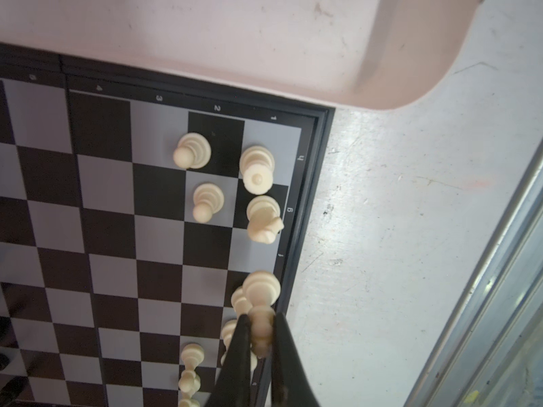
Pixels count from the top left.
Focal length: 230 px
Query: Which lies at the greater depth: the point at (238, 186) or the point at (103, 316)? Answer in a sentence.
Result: In terms of distance to the camera, between the point at (238, 186) and the point at (103, 316) the larger belongs to the point at (103, 316).
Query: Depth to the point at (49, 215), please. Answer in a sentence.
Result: The camera's distance to the point at (49, 215) comes out to 117 millimeters.
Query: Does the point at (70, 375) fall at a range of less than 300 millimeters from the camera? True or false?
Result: True.
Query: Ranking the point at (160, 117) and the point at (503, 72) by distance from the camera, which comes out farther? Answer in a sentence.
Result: Of the pair the point at (160, 117) and the point at (503, 72), the one farther out is the point at (503, 72).
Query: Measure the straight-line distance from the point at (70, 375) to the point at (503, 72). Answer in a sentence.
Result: Going straight from the point at (70, 375) to the point at (503, 72) covers 332 millimeters.
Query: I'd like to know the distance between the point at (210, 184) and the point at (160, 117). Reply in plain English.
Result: Straight-line distance, the point at (210, 184) to the point at (160, 117): 38 millimeters.
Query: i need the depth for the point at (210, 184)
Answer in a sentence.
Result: Seen from the camera, the point at (210, 184) lies at a depth of 115 millimeters.
